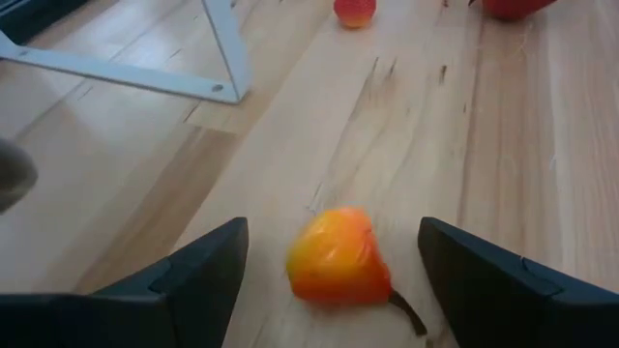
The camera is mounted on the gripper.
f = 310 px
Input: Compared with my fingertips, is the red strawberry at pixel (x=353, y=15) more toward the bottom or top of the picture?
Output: top
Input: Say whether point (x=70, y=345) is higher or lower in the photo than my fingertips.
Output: lower
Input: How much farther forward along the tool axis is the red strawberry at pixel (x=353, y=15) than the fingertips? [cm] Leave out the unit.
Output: 12.1
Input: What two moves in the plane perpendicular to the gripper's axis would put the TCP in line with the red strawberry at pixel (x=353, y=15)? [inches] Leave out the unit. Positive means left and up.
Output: [-0.6, 3.3]
